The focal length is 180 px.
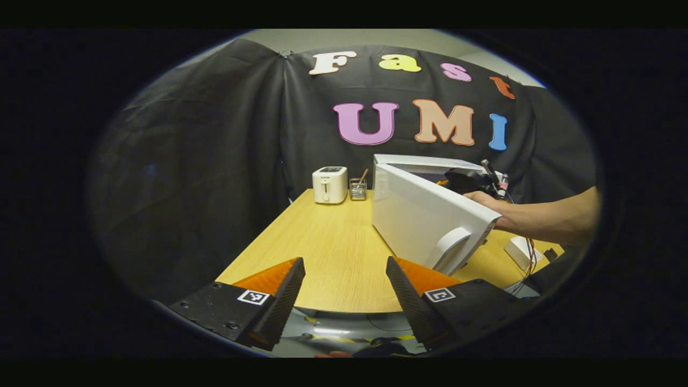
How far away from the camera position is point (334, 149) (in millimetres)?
854

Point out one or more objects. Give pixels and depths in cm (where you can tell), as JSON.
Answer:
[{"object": "white microwave", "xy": [424, 164]}, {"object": "white toaster", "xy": [330, 184], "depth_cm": 68.3}, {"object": "small white tray", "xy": [518, 250]}, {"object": "wooden table", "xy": [334, 252], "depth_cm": 42.2}]

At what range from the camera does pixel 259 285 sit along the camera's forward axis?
8.5 cm

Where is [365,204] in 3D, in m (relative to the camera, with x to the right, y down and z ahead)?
(0.092, 0.038, 0.741)

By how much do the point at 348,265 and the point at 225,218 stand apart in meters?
0.56

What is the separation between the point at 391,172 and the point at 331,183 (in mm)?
342

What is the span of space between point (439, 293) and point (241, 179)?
0.79 metres

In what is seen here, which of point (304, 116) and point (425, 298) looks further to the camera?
point (304, 116)

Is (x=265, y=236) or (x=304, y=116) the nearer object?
(x=265, y=236)

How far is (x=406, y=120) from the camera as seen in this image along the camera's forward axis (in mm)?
723

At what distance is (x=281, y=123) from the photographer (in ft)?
2.64

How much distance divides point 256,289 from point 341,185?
0.65m

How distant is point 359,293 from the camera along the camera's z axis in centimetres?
28.8

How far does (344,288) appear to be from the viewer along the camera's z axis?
303 mm

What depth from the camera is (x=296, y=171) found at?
920mm

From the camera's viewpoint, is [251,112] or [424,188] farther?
[251,112]

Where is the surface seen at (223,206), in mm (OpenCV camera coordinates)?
(-494, 43, 582)

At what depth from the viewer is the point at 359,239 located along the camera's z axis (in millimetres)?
483
